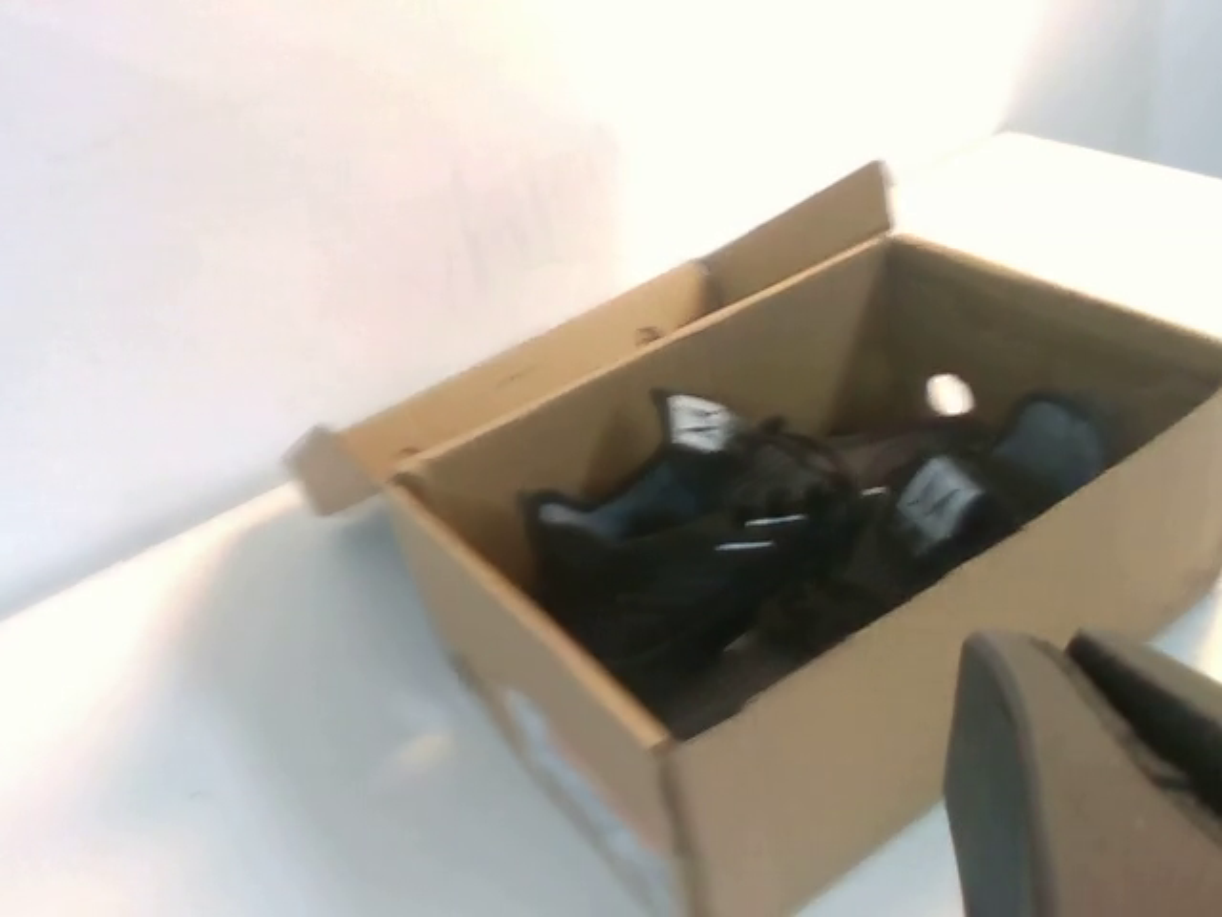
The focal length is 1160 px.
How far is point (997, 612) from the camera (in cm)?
43.6
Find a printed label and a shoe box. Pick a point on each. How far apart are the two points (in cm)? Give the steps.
Printed label: at (930, 507), depth ≈ 46.1 cm
Shoe box: at (825, 319), depth ≈ 62.8 cm
Difference in the image plane ≈ 9.9 cm
Depth difference = 62.8 - 46.1 = 16.7 cm
Straight-line distance = sqrt(difference in the image plane^2 + depth difference^2) = sqrt(9.9^2 + 16.7^2) = 19.4 cm
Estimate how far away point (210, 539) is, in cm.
73.6
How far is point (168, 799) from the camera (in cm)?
56.1
